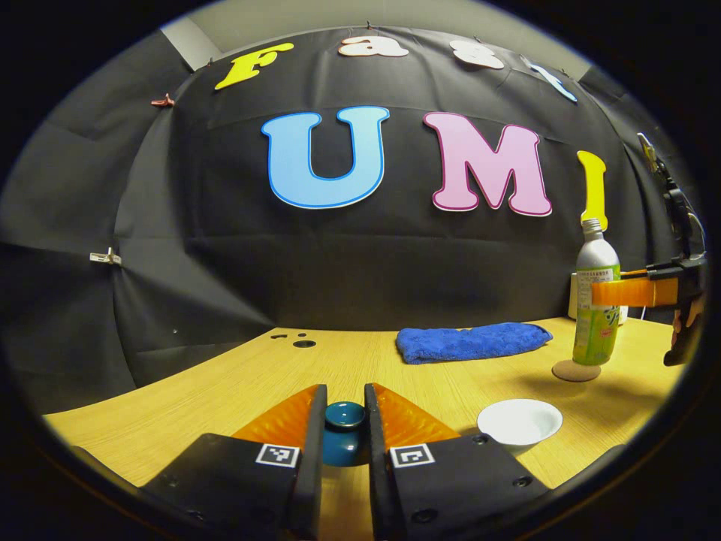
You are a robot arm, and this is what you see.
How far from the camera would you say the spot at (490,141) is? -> about 506 mm
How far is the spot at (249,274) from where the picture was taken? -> about 623 mm
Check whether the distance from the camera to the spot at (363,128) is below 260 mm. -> no
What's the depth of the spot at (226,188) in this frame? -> about 566 mm
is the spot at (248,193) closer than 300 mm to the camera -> no
